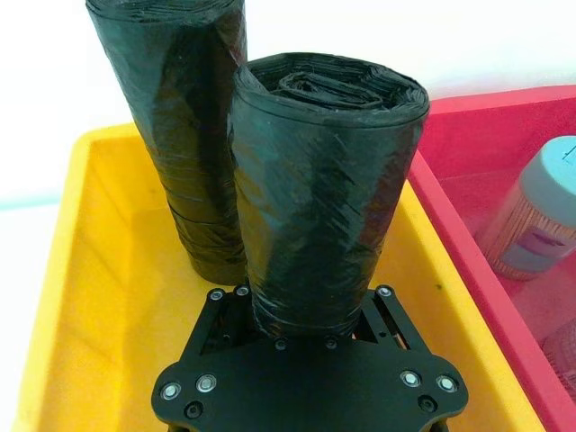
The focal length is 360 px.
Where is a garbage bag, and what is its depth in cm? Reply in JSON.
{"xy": [327, 128], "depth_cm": 7.2}
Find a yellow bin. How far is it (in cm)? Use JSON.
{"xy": [124, 294], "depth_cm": 21.9}
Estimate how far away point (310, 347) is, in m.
0.114
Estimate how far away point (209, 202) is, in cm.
16.3
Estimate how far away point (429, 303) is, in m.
0.166
